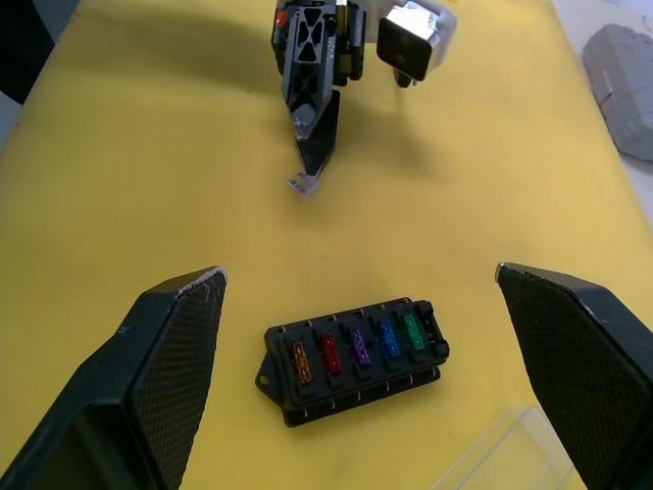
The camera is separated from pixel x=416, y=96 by 34.8 centimetres.
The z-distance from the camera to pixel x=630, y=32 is 51.4 centimetres.
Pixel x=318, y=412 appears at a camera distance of 19.6 centimetres.
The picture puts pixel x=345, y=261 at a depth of 25.1 centimetres.
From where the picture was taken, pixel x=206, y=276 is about 9.3 centimetres away.
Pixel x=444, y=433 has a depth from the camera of 21.9 centimetres.
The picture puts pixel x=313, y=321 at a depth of 21.1 centimetres.
